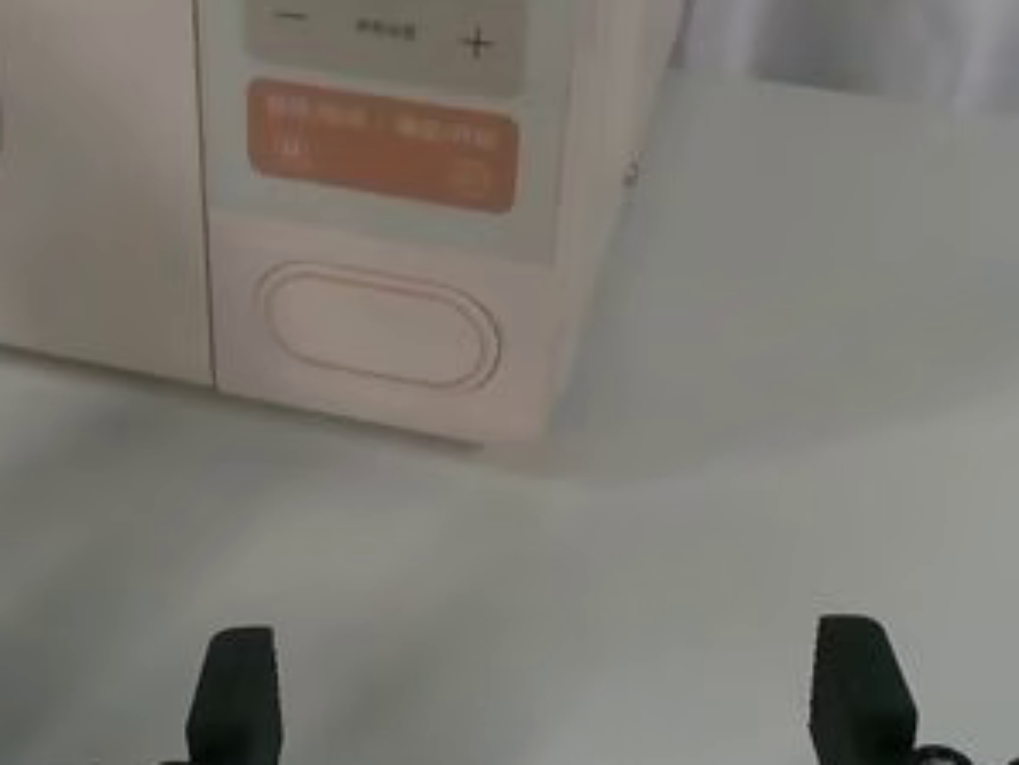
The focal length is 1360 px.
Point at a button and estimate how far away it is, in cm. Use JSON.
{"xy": [358, 324], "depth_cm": 30.6}
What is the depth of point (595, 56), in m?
0.270
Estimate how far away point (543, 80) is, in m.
0.267
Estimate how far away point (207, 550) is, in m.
0.302
